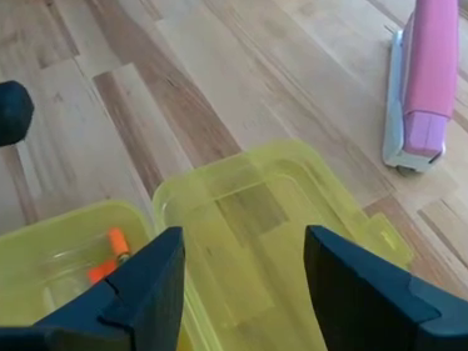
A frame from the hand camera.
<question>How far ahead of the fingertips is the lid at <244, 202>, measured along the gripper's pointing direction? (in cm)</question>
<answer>20.0 centimetres</answer>
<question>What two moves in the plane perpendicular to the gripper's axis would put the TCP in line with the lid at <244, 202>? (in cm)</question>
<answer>right 1.5 centimetres, then down 8.0 centimetres</answer>
